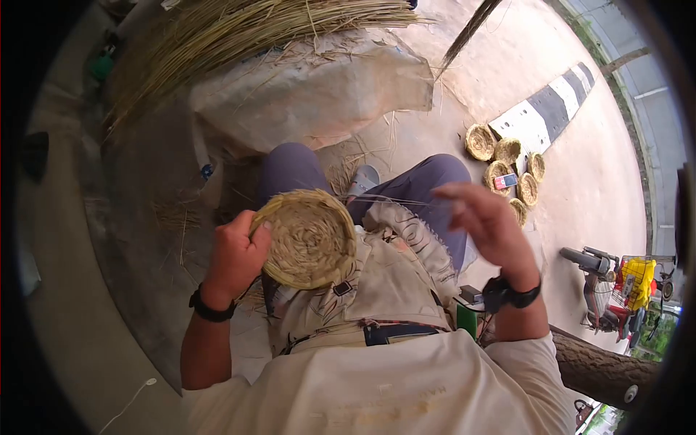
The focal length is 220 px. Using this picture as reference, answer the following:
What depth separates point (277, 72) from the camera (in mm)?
346

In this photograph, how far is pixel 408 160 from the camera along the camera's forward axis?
920mm

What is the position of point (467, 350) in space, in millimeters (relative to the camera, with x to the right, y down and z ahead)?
(162, 185, 241)

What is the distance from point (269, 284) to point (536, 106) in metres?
1.73

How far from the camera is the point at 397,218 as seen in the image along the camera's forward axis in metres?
0.51

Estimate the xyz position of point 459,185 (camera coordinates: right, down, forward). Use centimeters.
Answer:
(12.9, -4.0, 24.5)

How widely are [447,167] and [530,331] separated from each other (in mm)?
381

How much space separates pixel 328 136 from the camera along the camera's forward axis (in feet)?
1.81

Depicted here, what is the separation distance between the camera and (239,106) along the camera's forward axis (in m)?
0.35

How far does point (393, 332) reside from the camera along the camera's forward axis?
275 mm

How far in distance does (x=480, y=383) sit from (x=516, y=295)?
140mm

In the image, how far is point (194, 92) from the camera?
326mm

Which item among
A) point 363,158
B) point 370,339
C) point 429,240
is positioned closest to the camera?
point 370,339

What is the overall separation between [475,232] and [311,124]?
449 mm

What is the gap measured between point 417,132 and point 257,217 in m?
0.85

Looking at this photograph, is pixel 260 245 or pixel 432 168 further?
pixel 432 168

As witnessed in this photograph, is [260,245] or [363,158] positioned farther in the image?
[363,158]

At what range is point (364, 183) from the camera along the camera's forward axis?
0.82m

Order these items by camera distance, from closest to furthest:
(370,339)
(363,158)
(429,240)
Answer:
1. (370,339)
2. (429,240)
3. (363,158)

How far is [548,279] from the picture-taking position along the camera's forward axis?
38.91 inches

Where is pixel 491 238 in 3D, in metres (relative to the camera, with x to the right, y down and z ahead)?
(0.162, 0.024, 0.223)

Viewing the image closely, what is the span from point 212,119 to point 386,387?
537 millimetres

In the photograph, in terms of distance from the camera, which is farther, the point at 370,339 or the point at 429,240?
the point at 429,240
